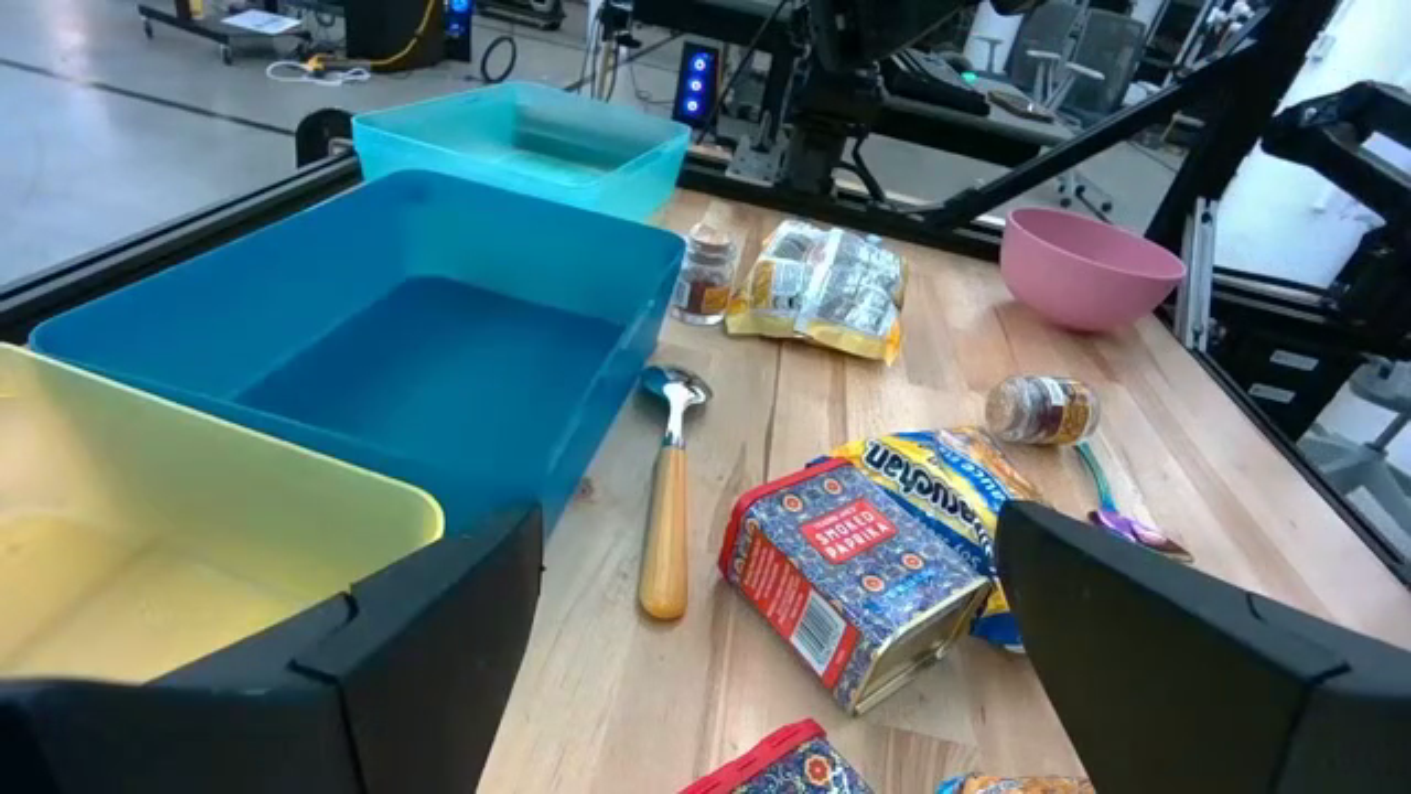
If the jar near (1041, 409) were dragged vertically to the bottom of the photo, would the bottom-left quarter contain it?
no
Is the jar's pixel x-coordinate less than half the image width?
no
